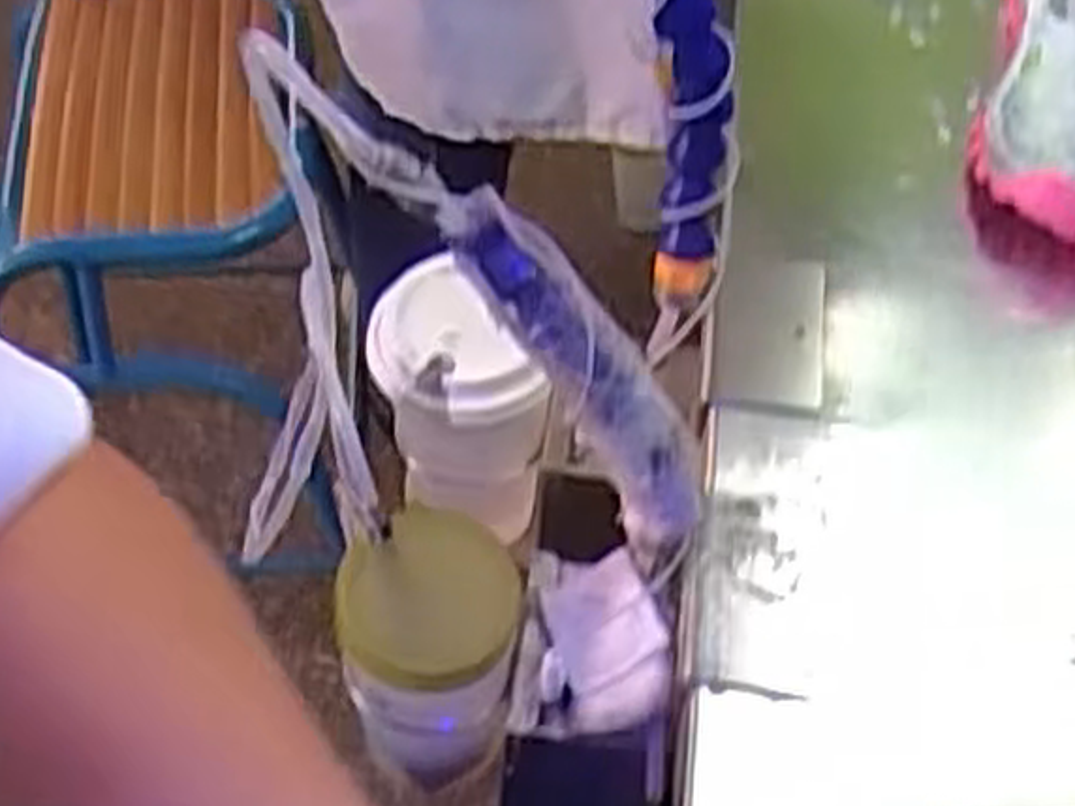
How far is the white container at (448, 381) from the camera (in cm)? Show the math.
Edges: (431, 256), (514, 544)
Real span ≈ 14.1 cm
Span in pixels = √((514 - 431)² + (544 - 256)²) = 300 px
Focal length ≈ 1470 px
Depth = focal length × real span / span in pixels = 1470 × 14.1 / 300 = 69.1 cm
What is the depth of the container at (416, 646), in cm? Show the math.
Edges: (429, 507), (429, 786)
Real span ≈ 11.9 cm
Span in pixels = 786 - 507 = 279 px
Depth = focal length × real span / span in pixels = 1470 × 11.9 / 279 = 62.7 cm
